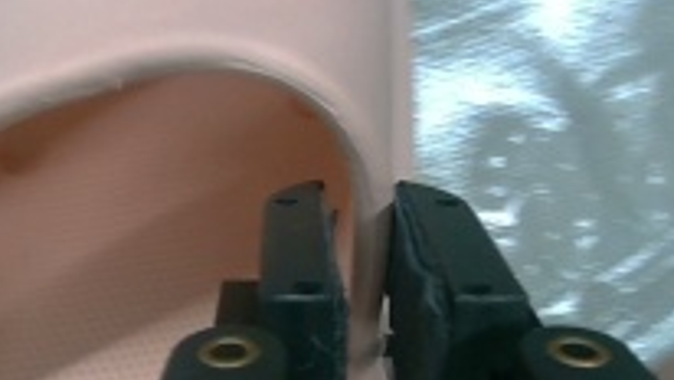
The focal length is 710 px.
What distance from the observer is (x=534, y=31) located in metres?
0.183

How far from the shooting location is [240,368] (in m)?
0.072

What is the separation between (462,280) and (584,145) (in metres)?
0.100

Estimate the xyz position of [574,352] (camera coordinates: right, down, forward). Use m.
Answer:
(0.025, 0.017, 0.075)

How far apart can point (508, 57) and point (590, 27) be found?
0.021 meters

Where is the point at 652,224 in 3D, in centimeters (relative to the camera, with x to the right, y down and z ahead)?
(7.2, 0.8, 16.5)

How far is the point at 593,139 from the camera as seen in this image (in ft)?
0.566

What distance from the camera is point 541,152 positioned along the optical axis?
0.172 meters

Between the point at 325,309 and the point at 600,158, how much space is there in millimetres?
110

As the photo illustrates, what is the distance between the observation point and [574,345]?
0.249ft

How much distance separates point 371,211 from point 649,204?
8.8 cm

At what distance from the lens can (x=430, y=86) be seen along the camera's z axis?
183mm

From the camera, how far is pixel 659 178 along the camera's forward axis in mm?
169

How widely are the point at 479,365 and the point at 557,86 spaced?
0.371 ft

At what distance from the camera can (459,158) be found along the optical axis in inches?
6.86

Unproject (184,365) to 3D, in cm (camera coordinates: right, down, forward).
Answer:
(-1.6, 1.8, 7.2)

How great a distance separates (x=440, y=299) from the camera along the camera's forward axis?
85 millimetres
